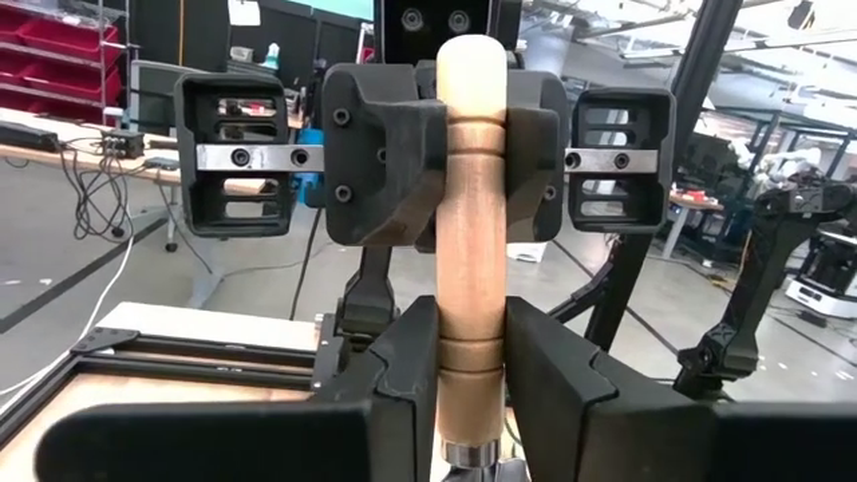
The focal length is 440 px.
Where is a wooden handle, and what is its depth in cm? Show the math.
Pixel: (472, 55)
Edge pixels: (472, 35), (472, 446)
Size in pixels = 446 - 35 = 411 px
Physical size: about 9.1 cm
Distance from the camera = focal length * physical size / size in pixels = 440 * 9.1 / 411 = 9.7 cm
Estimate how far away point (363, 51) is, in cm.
423.7
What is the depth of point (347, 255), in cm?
338.5
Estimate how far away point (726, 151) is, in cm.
501.6
